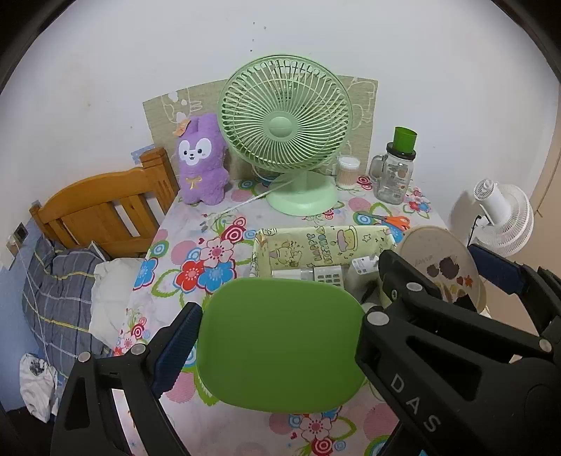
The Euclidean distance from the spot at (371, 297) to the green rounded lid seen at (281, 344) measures 0.252 metres.
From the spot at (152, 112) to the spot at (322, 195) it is 0.498 metres.
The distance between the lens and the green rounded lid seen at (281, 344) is 0.100 metres.
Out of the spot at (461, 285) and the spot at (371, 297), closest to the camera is the spot at (461, 285).
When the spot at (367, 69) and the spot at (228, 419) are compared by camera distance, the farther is the spot at (367, 69).
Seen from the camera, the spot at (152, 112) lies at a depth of 0.407 metres.
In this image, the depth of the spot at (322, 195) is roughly 0.479 metres.
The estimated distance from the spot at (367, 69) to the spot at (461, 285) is 0.520 metres.
